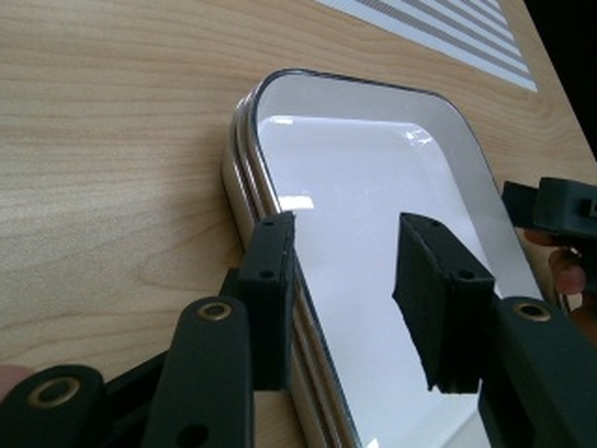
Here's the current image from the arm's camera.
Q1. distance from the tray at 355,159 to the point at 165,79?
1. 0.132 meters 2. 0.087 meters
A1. 2

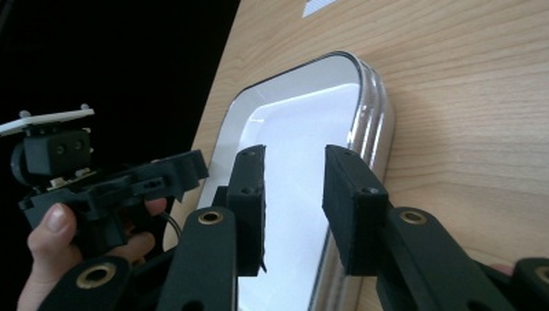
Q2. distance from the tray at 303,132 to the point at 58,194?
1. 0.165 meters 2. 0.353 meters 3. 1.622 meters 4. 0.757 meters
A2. 1

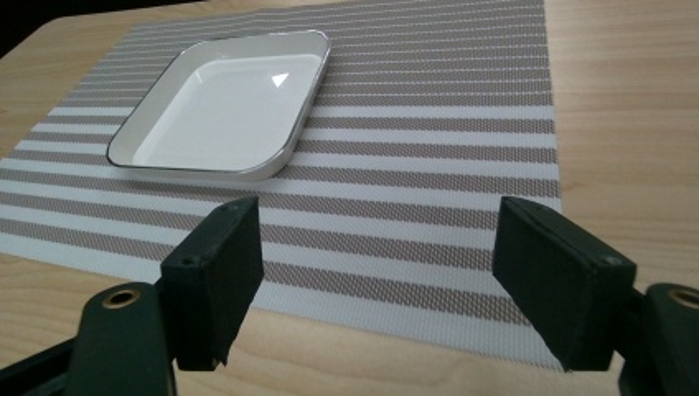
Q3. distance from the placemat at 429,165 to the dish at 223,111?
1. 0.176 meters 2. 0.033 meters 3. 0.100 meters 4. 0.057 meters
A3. 1

